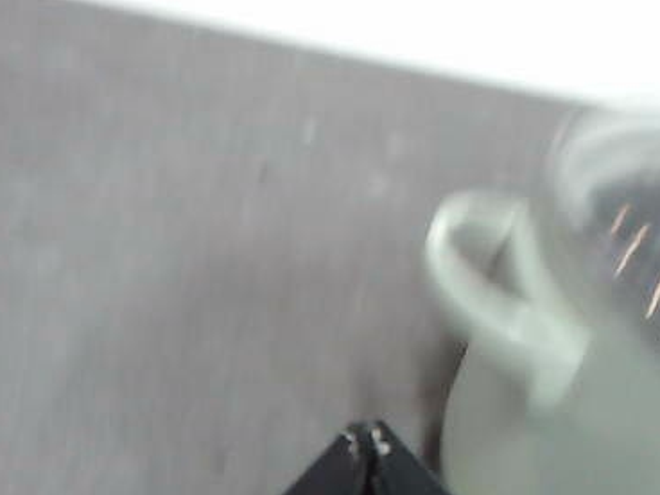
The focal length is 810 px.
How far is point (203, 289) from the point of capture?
415 millimetres

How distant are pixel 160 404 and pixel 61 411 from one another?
0.125ft

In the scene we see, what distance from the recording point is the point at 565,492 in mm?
230

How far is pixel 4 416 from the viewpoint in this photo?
31.9 centimetres

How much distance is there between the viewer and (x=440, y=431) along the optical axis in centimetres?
35.6

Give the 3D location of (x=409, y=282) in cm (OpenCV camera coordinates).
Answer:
(4.5, 2.0, 45.8)

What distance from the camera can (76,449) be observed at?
1.025ft

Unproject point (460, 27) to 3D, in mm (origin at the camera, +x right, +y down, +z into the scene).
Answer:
(122, -206, 772)

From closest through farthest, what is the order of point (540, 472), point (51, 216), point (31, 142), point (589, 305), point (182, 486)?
point (589, 305)
point (540, 472)
point (182, 486)
point (51, 216)
point (31, 142)

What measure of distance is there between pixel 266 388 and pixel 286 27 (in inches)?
19.40

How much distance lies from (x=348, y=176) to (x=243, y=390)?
237 millimetres

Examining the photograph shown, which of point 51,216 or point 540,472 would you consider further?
point 51,216

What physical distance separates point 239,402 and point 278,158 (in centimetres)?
24.9

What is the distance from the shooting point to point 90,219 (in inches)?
17.82

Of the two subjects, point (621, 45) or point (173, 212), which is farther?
point (621, 45)

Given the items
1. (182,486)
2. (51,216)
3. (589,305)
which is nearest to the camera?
(589,305)

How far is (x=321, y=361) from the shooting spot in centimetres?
38.5

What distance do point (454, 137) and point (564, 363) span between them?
0.453 m

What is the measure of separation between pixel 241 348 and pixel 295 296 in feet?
0.180

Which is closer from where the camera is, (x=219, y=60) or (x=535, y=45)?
(x=219, y=60)

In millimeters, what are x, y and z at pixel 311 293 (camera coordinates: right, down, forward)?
(-10, 24, 431)

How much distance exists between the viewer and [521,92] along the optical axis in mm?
791

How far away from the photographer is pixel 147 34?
72.2 centimetres
